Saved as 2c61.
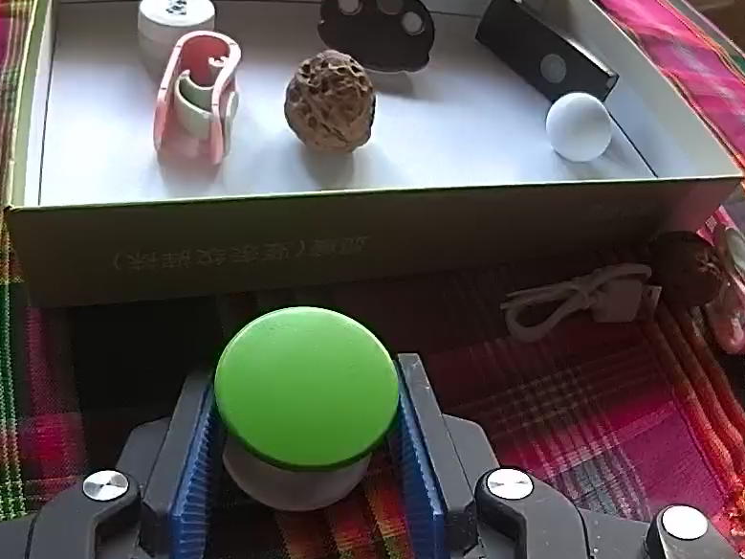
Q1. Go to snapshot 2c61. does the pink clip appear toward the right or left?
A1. left

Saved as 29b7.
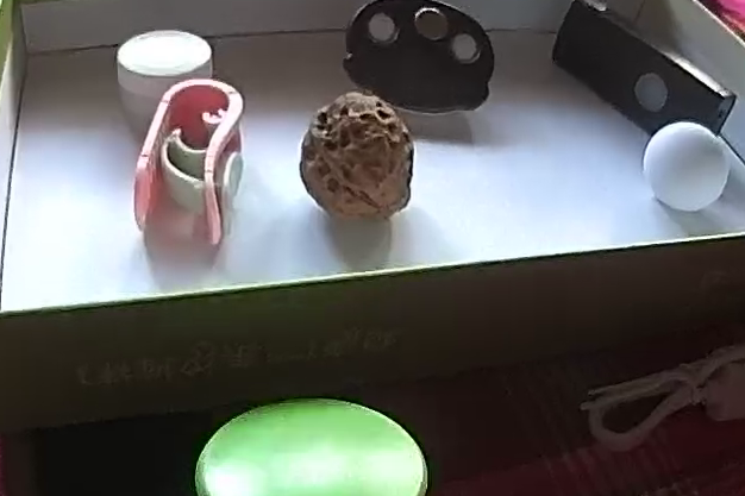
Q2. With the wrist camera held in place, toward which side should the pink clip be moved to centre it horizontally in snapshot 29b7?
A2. right

